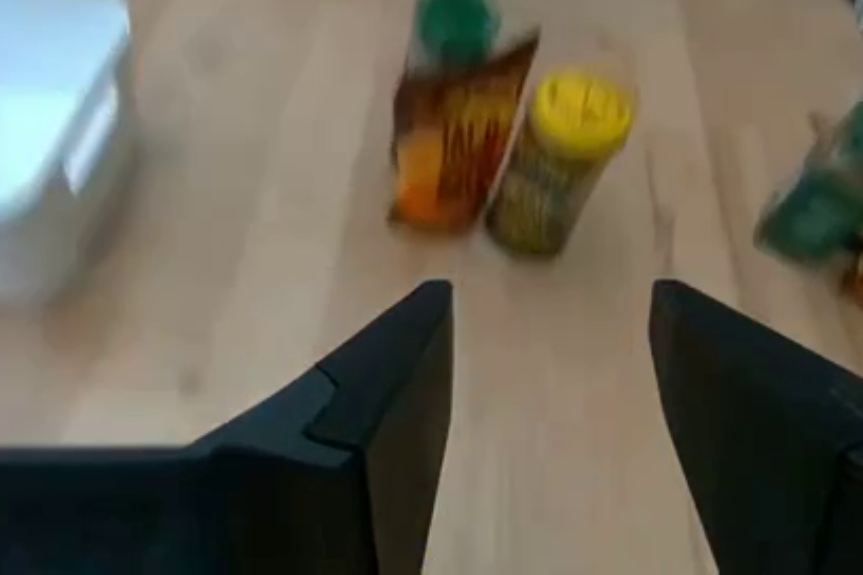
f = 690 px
[request] Suppose the yellow-lidded jar seen at (x=578, y=121) stays put and the green-lidded jar seen at (x=813, y=216) gets nudged away from it. Seen from the camera, does the green-lidded jar seen at (x=813, y=216) slide right or left?
[reply] Right
[request] Suppose a bug flipped the camera feed horizontally. Would the yellow-lidded jar seen at (x=578, y=121) then show up to the right or left of the green-lidded jar seen at (x=813, y=216)?
[reply] Right
[request] Calling sorted(objects, key=lambda o: o.y) on pixel coordinates with y pointing down, which is last, the green lid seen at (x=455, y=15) or the yellow-lidded jar seen at (x=578, y=121)?
[reply] The yellow-lidded jar
